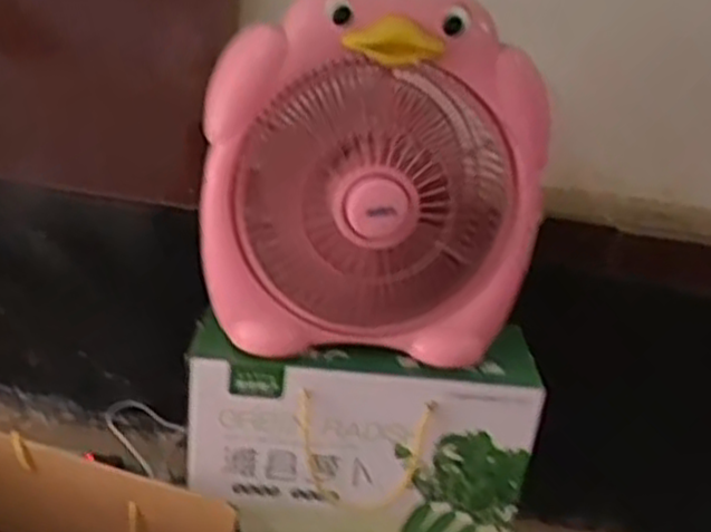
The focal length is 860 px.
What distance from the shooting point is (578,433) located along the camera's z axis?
1566 mm

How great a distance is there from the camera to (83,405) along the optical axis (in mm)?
1293

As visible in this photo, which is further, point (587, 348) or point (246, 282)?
point (587, 348)

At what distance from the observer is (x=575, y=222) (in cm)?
116.3

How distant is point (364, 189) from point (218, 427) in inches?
11.33

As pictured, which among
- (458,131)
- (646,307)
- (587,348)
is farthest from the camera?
(587,348)

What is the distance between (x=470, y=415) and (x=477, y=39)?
36.7cm

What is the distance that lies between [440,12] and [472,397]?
37.3 cm

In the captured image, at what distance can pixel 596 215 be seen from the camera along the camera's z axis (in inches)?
44.75

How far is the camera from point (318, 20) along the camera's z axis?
2.547 ft

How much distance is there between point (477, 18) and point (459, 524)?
0.525m

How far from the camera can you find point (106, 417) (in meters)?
1.279

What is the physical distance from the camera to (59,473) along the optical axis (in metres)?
0.899

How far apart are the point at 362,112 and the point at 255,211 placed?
0.209 meters

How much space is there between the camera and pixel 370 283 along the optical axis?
2.823 feet

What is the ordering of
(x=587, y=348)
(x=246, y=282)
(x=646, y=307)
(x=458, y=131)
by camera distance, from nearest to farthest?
1. (x=246, y=282)
2. (x=458, y=131)
3. (x=646, y=307)
4. (x=587, y=348)

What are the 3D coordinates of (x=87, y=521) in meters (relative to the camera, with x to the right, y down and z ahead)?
(-0.284, 0.271, 0.896)

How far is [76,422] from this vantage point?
4.289 feet

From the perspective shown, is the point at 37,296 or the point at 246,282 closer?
the point at 246,282

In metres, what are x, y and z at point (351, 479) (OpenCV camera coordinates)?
(-0.005, 0.225, 0.906)

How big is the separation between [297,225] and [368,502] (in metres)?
0.308

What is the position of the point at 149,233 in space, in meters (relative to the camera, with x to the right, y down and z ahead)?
(-0.384, -0.060, 1.595)

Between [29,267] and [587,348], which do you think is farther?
[587,348]
